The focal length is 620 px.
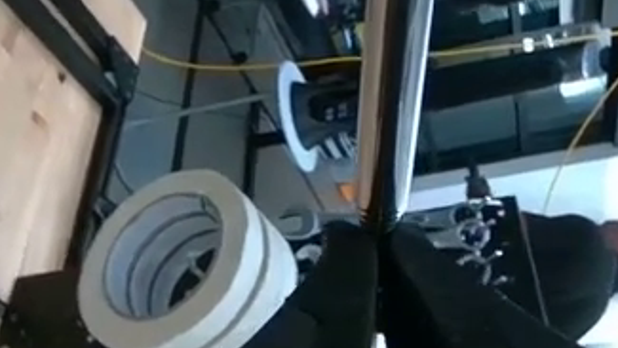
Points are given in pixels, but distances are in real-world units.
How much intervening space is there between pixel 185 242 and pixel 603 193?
4652 millimetres

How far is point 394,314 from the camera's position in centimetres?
8.8

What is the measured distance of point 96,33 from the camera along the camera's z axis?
72.0 cm

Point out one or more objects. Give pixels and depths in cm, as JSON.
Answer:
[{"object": "silver wrench", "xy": [398, 46], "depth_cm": 9.4}]

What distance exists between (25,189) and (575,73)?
5.970 ft

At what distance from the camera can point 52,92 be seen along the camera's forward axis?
0.650 metres

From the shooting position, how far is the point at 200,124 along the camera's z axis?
2999 millimetres

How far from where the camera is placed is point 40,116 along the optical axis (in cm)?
62.4

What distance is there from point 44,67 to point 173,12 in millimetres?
2431

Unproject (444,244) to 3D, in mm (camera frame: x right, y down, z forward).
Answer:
(83, 43, 379)

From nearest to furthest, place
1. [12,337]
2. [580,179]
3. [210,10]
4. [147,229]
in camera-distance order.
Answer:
[147,229], [12,337], [210,10], [580,179]

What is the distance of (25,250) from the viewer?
573 mm

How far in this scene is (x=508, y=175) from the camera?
4.689 meters

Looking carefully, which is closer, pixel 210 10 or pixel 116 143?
pixel 116 143

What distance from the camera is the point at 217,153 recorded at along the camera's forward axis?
124.02 inches

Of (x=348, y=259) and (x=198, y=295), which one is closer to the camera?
(x=348, y=259)

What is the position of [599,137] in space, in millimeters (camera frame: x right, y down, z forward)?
(2141, -268, 4462)

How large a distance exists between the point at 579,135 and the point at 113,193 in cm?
430.7
